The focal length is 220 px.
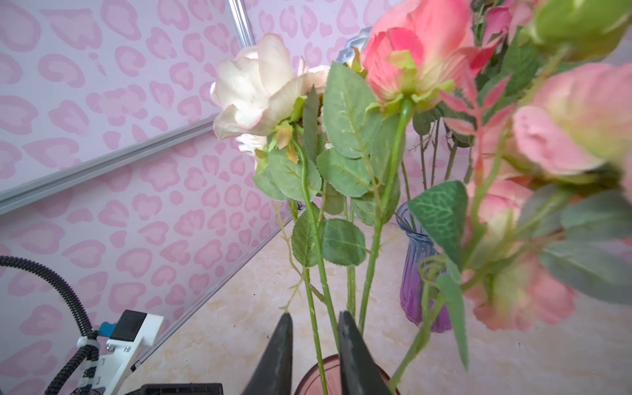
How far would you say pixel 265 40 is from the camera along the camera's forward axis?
0.153m

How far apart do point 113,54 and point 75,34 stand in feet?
0.184

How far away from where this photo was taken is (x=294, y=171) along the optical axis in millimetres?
182

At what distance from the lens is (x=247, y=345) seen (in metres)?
0.476

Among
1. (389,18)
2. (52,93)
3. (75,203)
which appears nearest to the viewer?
(389,18)

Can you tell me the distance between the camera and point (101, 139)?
0.476 meters

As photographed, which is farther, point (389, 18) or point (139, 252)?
point (139, 252)

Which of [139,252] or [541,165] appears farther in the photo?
[139,252]

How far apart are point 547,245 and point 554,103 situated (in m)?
0.054

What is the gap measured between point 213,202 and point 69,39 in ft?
1.400

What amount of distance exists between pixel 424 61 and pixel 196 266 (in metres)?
0.731

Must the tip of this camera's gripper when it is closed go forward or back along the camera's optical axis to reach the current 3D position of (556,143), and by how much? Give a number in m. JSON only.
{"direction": "back", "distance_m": 0.017}

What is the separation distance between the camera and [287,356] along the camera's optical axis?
0.074 m

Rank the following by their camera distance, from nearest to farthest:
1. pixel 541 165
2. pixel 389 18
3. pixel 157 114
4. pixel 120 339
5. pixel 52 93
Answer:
pixel 541 165, pixel 389 18, pixel 120 339, pixel 52 93, pixel 157 114

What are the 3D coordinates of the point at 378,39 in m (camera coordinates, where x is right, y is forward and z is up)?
(0.041, 0.140, 0.094)

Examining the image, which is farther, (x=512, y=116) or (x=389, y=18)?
(x=389, y=18)

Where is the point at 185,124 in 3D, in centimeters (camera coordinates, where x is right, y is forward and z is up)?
(-34.6, 59.7, 18.7)

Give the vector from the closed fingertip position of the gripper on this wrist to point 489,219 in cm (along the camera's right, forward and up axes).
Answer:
(9.1, 1.8, 4.0)

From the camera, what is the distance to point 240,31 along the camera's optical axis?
0.662 m

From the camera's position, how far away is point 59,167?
435 mm

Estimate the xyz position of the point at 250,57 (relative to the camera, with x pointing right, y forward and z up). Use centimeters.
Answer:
(-4.3, 14.8, 8.8)

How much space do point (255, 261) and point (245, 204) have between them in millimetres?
194

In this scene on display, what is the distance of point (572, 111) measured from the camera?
0.084 m

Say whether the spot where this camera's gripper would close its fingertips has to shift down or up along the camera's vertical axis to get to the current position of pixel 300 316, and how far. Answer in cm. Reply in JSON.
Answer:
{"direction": "down", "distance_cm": 19.9}

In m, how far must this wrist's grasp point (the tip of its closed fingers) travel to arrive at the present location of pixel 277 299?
0.505

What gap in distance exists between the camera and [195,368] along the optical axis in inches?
18.17
